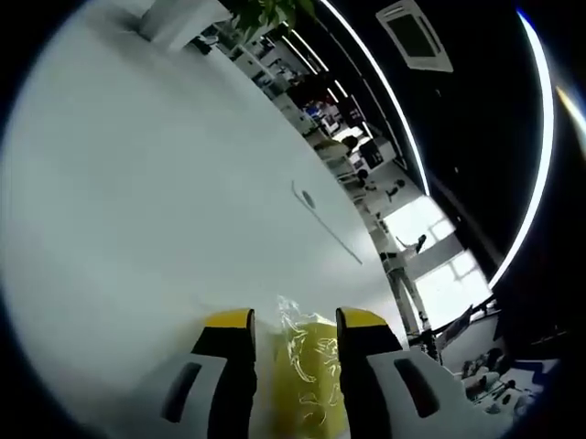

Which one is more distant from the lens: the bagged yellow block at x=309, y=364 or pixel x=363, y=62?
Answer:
Pixel x=363, y=62
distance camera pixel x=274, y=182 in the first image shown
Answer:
28.9 centimeters
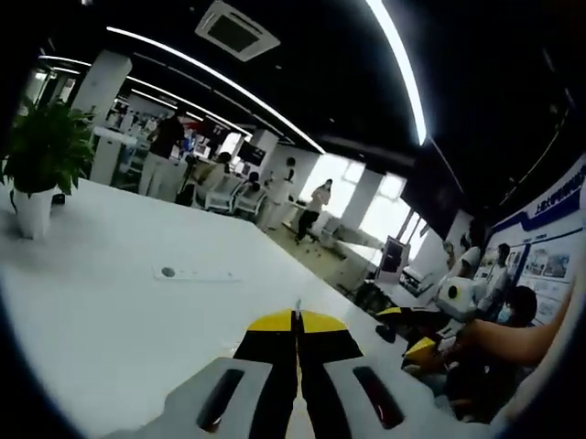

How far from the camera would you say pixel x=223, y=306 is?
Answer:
43.4 centimeters
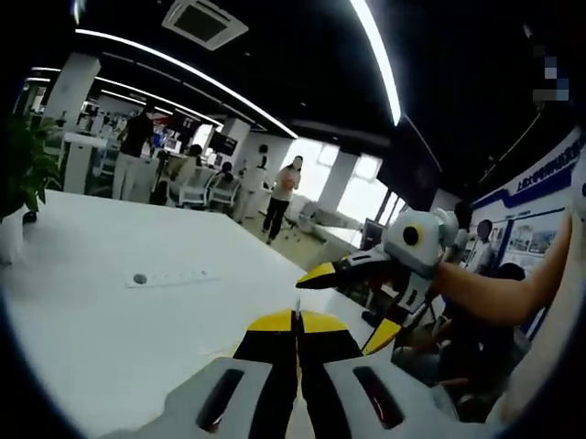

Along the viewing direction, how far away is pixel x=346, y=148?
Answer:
510.2 centimeters
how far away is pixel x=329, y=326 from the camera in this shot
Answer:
8.1 centimeters
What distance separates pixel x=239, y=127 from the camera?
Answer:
589.1 centimeters
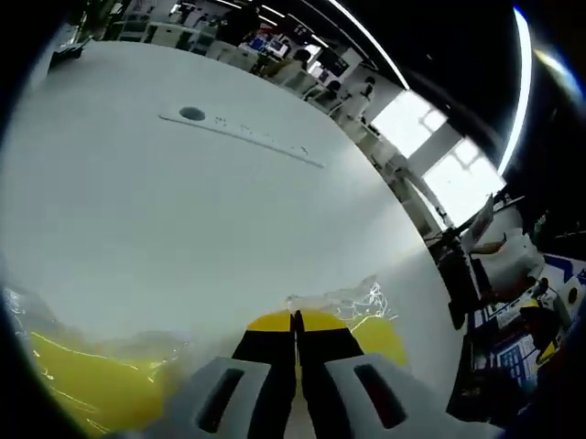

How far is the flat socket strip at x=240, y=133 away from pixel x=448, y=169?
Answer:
498.3 centimeters
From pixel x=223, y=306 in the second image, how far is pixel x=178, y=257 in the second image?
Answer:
22.4 centimeters
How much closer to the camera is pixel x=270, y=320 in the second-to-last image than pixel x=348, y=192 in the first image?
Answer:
314.3 centimeters
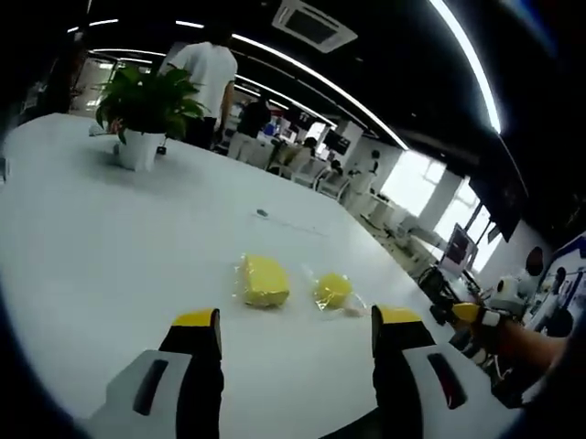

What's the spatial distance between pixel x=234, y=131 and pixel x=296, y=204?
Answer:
249.7 centimeters
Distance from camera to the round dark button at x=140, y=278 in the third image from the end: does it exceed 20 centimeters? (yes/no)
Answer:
Yes
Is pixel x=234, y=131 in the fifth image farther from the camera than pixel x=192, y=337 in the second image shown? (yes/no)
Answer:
Yes
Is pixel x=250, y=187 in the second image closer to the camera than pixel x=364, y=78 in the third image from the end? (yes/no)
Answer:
No
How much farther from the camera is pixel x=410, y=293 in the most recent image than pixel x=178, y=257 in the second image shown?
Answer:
11.6 centimeters
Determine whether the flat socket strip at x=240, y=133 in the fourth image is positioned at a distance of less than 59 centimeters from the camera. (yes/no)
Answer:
Yes
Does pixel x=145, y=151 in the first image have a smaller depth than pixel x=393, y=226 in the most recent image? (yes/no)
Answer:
Yes
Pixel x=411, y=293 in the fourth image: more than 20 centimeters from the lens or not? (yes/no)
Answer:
Yes
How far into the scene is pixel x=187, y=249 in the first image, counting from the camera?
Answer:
11.1 centimeters
